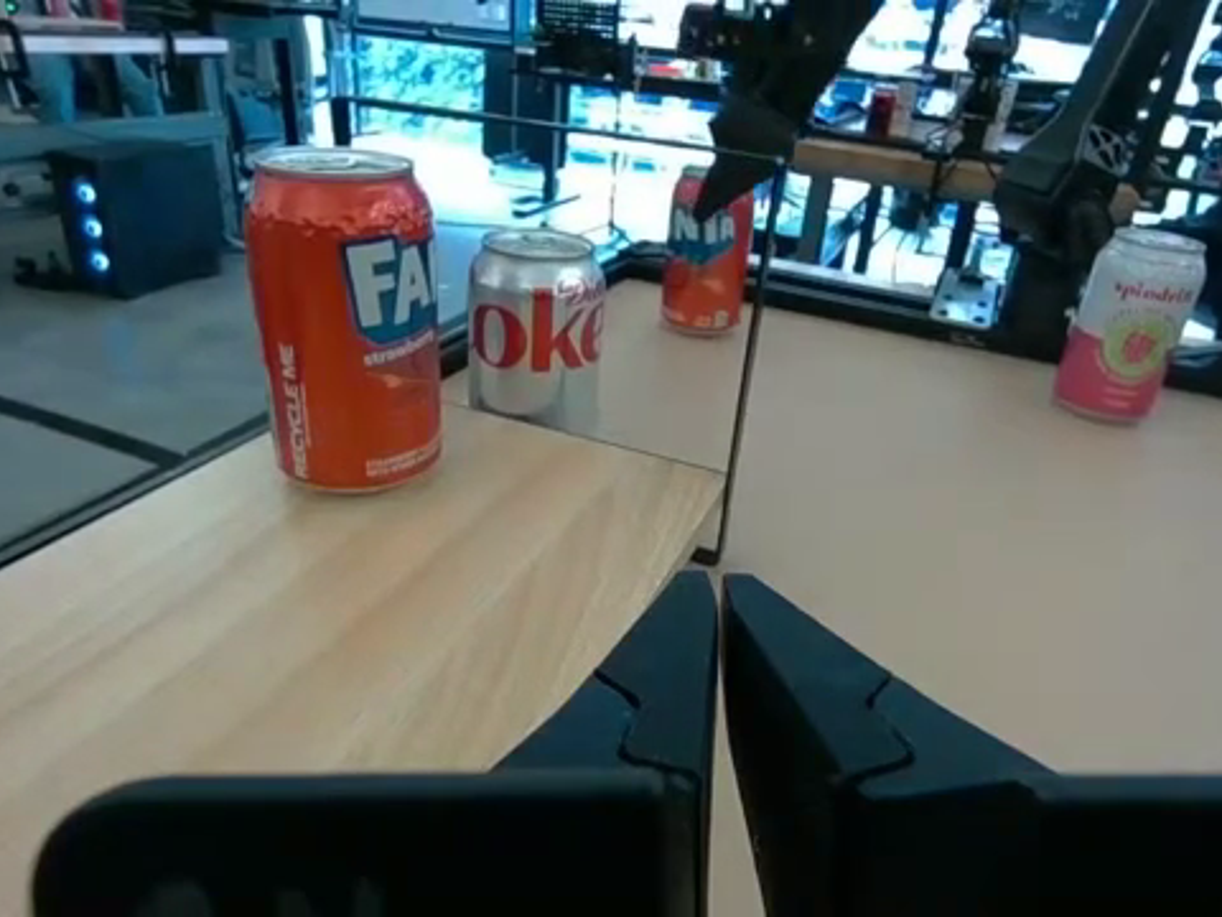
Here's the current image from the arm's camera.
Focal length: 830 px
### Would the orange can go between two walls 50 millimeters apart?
no

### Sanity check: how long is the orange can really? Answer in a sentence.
The actual length of the orange can is close to 127 millimeters.

